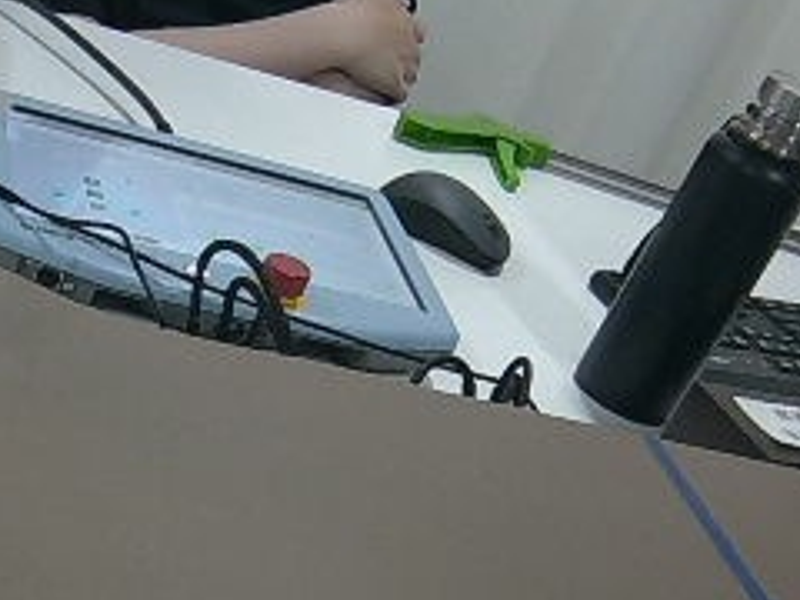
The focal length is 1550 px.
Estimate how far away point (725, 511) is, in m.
0.701
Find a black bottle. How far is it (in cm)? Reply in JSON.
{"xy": [681, 291], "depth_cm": 96.8}
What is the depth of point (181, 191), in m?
0.985
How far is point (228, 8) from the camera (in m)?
1.468
